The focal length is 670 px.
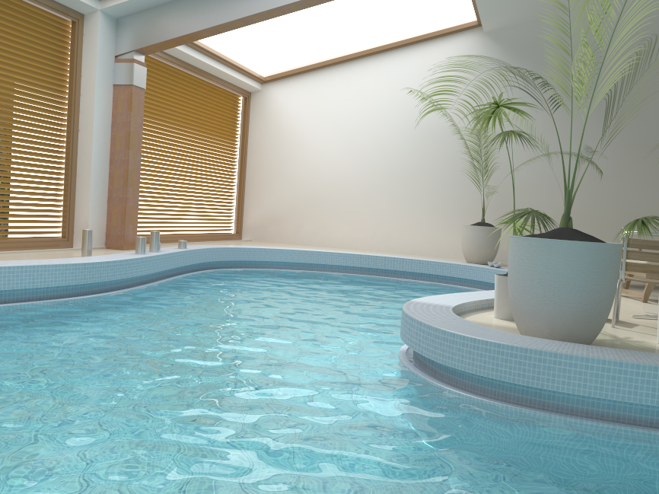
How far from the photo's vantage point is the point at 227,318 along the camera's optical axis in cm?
574

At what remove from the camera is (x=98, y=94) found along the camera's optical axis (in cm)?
866

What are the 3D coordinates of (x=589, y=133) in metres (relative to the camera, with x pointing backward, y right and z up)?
(-11.90, 4.53, 1.97)

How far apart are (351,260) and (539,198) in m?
3.88

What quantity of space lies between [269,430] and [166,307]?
3.36 m

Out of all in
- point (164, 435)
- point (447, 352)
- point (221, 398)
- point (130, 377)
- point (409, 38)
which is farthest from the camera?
point (409, 38)

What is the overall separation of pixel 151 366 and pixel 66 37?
6.31 metres

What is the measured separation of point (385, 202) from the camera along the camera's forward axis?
42.6ft

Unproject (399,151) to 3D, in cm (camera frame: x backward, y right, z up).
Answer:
(-1287, 133, 182)

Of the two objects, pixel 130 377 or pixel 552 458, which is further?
pixel 130 377

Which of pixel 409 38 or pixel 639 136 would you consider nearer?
pixel 639 136

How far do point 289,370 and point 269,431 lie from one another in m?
1.13

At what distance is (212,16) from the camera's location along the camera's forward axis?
8491 mm

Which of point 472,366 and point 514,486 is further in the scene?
point 472,366

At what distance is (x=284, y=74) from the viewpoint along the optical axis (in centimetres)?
1336

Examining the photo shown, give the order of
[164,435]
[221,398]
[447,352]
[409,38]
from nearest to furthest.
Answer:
[164,435]
[221,398]
[447,352]
[409,38]

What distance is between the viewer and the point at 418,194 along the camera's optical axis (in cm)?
1279

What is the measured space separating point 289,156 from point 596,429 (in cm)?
1075

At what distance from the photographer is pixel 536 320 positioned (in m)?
4.05

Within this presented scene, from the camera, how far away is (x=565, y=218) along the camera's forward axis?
13.8ft

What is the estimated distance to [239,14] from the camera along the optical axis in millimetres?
8385

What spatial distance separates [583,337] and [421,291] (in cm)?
491

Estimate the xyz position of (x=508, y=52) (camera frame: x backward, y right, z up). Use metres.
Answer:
(-12.25, 3.22, 3.50)
